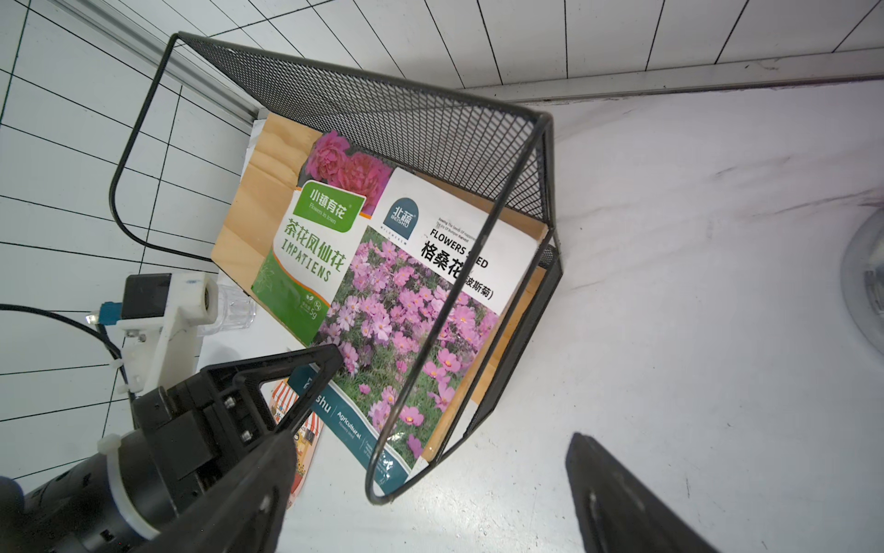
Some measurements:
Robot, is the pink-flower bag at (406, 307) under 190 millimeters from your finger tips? yes
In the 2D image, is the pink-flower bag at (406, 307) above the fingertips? yes
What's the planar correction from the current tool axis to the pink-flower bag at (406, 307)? 18 millimeters to the left, 20 millimeters down
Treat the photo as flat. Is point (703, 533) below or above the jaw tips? below
